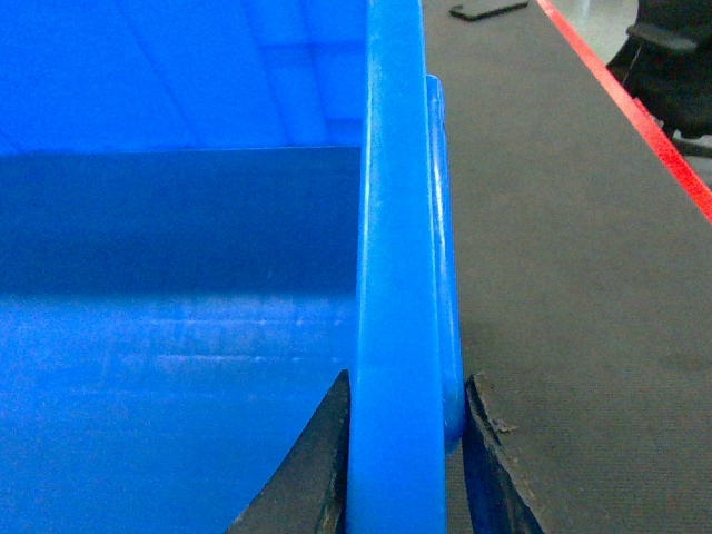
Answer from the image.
Say the depth of the spot at x=555, y=428. A rough figure will do. -> Roughly 34cm.
Say the depth of the spot at x=595, y=116. A rough figure will do. -> Roughly 70cm.
Say the depth of the spot at x=148, y=347. A rough figure will do. -> Roughly 26cm.
Say the depth of the spot at x=541, y=371. A rough figure will do. -> Roughly 38cm.
